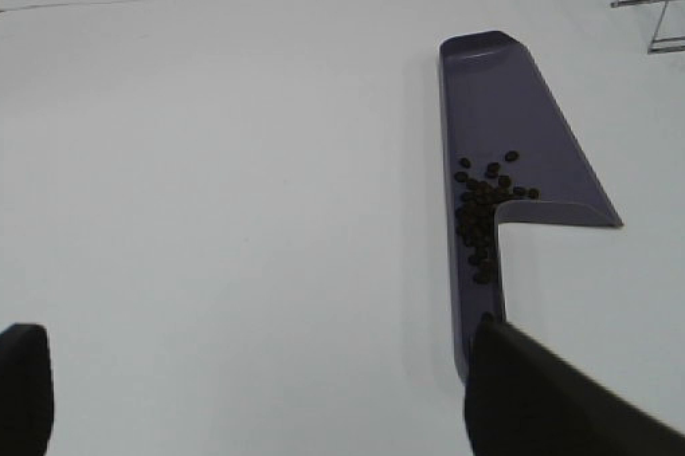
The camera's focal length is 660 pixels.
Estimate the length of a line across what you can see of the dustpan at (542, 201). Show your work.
Actual size ≈ 12.0 cm
Opposite edges: (446, 207), (608, 197)
Apparent size = √((608 - 446)² + (207 - 197)²) = 162 px
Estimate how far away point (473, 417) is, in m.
0.118
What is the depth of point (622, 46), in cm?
61.3
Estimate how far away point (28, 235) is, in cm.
49.8
